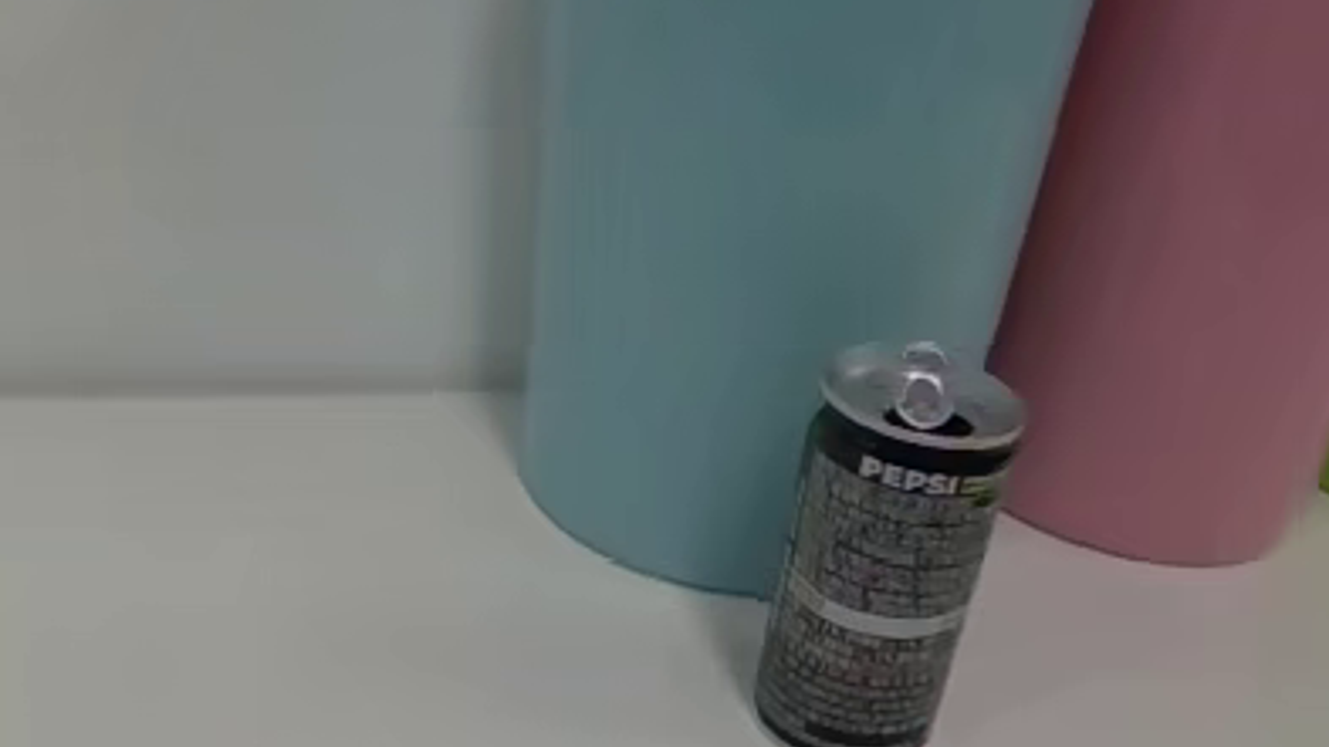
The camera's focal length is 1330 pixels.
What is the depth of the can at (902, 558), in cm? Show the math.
True size ≈ 4.8 cm
Opposite edges: (793, 529), (976, 578)
Size in pixels = √((976 − 793)² + (578 − 529)²) = 189 px
Depth = focal length × true size / size in pixels = 1330 × 4.8 / 189 = 33.8 cm
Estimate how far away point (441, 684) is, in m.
0.361
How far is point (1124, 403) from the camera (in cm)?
46.0
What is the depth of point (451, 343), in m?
0.499
